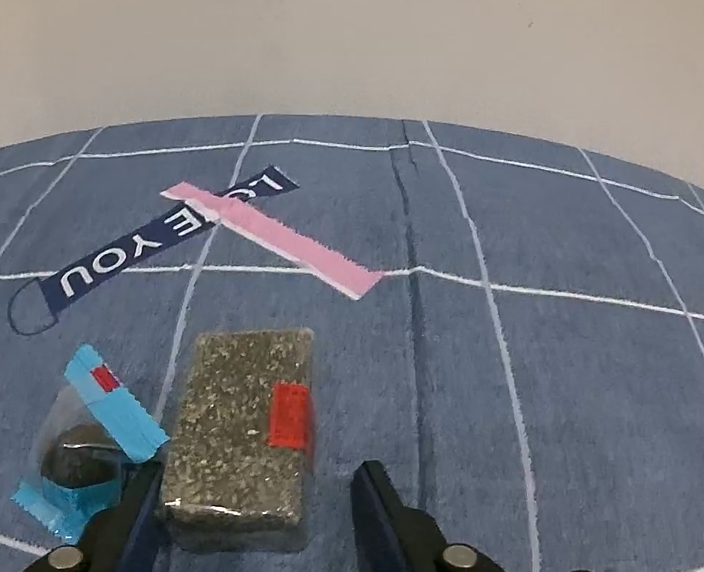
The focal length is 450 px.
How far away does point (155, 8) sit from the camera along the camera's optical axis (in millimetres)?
251

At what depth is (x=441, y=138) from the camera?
0.290 meters

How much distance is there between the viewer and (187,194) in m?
0.227

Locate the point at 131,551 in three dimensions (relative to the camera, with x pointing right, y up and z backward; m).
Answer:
(-0.042, -0.052, -0.068)

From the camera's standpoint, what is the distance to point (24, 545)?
0.092 m

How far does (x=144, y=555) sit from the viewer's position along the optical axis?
74 mm

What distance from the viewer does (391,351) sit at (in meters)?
0.158

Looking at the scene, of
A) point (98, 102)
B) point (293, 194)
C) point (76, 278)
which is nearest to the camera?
point (76, 278)

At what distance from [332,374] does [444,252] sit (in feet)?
0.276

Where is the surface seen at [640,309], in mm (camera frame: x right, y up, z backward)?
(146, -5, -190)

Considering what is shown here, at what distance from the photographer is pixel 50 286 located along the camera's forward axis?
173 mm

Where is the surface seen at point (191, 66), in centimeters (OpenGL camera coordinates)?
(-10.6, 16.4, -28.3)

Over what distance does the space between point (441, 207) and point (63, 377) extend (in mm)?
192

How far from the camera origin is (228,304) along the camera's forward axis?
169mm

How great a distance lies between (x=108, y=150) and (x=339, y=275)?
20.6cm

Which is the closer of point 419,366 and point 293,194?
point 419,366

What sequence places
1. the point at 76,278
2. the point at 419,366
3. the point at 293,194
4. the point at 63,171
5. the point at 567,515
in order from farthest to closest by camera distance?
the point at 63,171 > the point at 293,194 > the point at 76,278 > the point at 419,366 > the point at 567,515

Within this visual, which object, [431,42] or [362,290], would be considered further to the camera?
[431,42]

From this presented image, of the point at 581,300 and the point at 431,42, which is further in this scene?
the point at 431,42

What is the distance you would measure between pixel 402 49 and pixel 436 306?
20.1 centimetres

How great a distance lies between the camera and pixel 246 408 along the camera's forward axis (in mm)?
109

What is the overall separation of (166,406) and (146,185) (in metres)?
0.153

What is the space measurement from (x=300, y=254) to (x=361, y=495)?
11.3 cm
